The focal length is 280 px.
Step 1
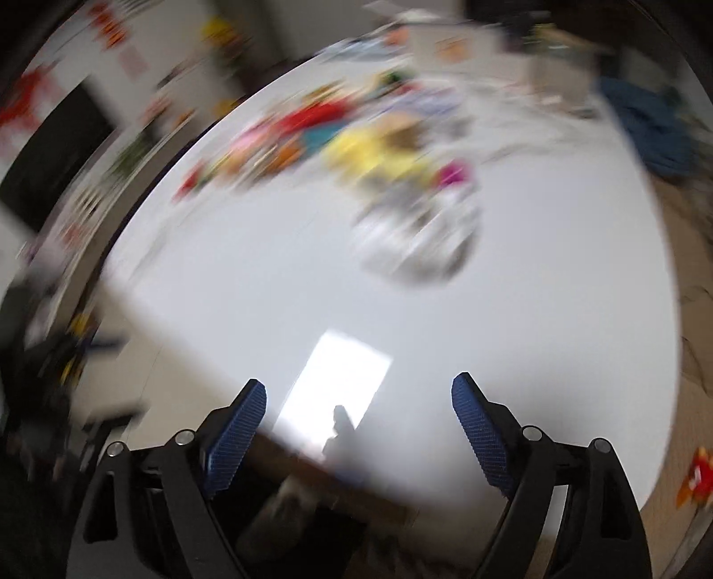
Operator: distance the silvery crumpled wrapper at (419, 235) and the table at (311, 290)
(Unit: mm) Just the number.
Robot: 96
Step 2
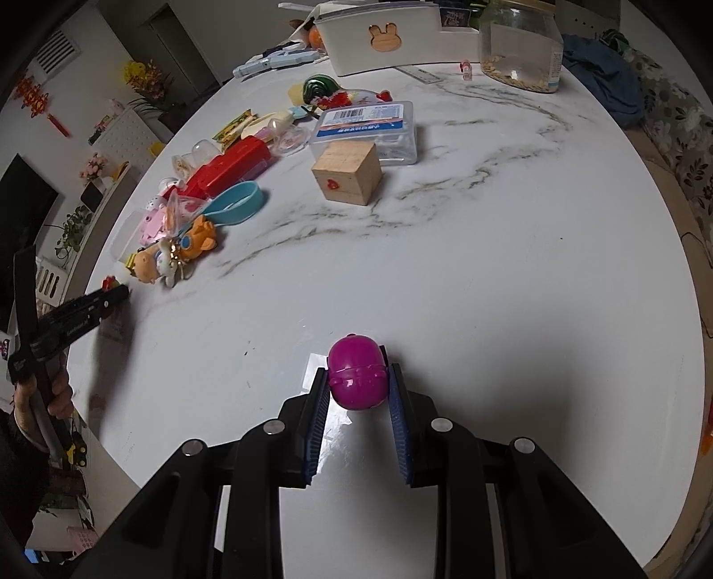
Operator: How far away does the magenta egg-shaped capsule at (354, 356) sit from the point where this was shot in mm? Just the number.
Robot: 113
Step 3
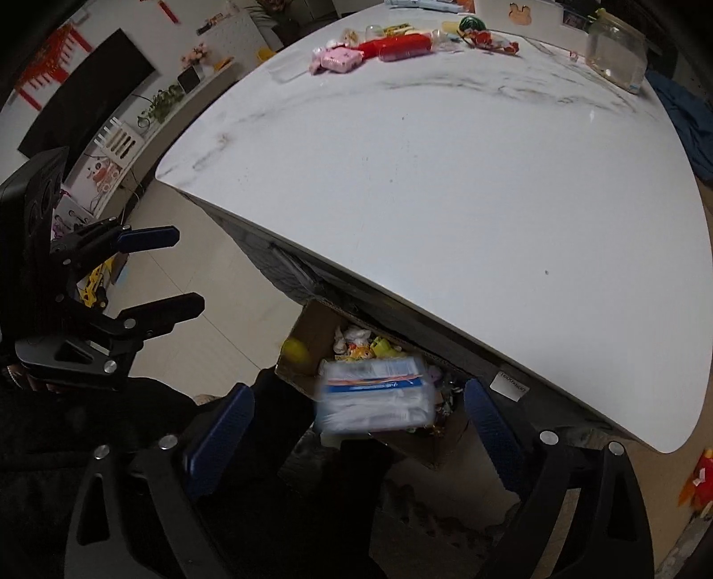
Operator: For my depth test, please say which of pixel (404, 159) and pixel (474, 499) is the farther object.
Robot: pixel (474, 499)
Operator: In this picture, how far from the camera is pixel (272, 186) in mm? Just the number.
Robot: 223
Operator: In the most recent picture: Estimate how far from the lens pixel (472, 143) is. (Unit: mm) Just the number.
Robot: 184
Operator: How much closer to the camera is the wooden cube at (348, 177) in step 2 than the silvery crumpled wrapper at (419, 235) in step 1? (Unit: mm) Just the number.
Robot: 45
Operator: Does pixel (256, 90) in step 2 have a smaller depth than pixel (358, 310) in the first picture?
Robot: Nope
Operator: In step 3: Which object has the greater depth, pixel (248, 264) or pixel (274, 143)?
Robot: pixel (248, 264)
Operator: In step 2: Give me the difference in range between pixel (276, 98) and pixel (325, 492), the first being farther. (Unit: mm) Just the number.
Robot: 191
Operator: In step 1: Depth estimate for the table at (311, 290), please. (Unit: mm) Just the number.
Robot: 211
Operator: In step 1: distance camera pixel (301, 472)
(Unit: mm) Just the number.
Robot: 158
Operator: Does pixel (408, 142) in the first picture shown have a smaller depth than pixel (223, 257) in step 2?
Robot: Nope
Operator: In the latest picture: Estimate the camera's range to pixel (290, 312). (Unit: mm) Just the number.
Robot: 1011
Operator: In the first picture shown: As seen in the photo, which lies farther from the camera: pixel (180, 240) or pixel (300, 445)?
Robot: pixel (180, 240)
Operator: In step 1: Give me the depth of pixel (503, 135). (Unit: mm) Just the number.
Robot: 251
